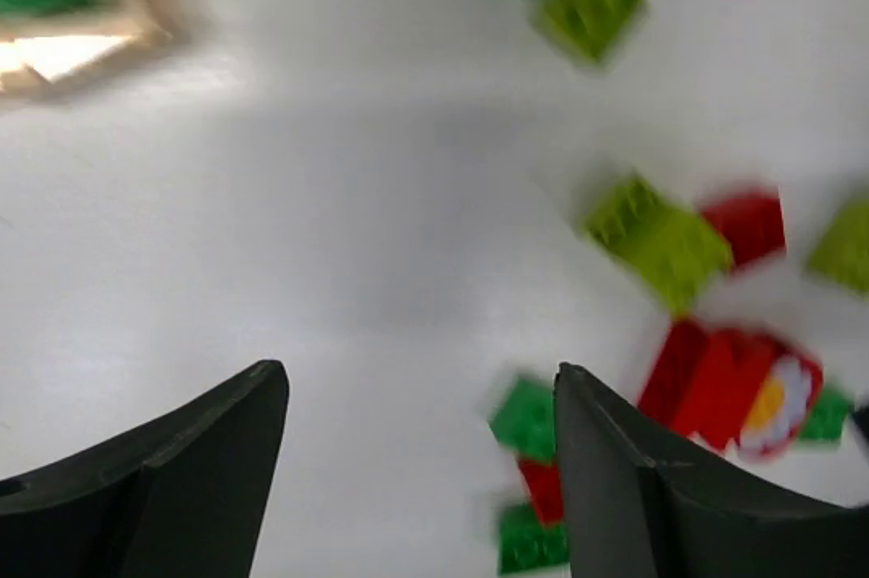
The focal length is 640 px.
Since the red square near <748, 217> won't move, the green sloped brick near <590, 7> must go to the right in the image to meet it.
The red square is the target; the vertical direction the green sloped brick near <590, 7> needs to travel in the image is down.
